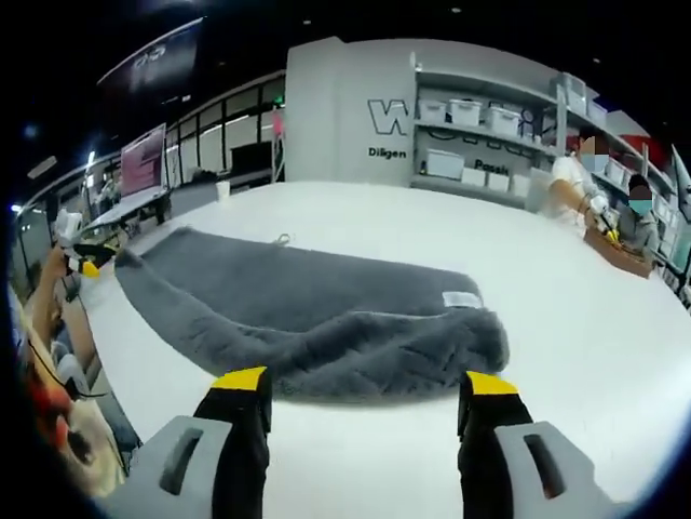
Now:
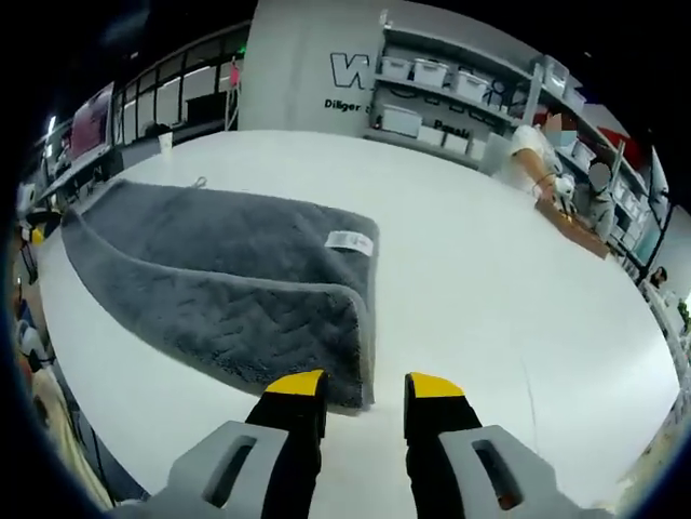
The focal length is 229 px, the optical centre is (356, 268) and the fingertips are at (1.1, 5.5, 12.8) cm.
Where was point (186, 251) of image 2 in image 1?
[302, 316]
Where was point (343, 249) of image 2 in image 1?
[460, 306]
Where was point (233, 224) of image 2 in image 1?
[345, 288]
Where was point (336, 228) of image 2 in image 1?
[446, 289]
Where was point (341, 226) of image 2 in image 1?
[450, 287]
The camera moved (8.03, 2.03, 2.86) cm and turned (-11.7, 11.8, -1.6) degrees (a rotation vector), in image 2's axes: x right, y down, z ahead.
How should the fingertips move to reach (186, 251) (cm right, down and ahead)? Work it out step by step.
Match in image 1: (302, 316)
Lens distortion: too large to triangulate
Depth ≈ 19.8 cm
Right of the camera ≈ -18.6 cm
Down from the camera ≈ -1.9 cm
From the fingertips = (right, down, depth) - fingertips = (-18.6, -1.9, 19.8) - (1.1, 5.5, 12.8) = (-19.7, -7.4, 7.0) cm
If I closed now, would that point be between the fingertips? no
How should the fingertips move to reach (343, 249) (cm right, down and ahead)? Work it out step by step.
Match in image 1: (460, 306)
Lens distortion: too large to triangulate
Depth ≈ 23.9 cm
Right of the camera = (x - centre x) × depth / focal length = (343 - 356) × 23.9 / 229 = -1.4 cm
Down from the camera = (y - centre y) × depth / focal length = (249 - 268) × 23.9 / 229 = -2.0 cm
From the fingertips = (right, down, depth) - fingertips = (-1.4, -2.0, 23.9) - (1.1, 5.5, 12.8) = (-2.5, -7.5, 11.1) cm
If I closed now, would that point be between the fingertips? no
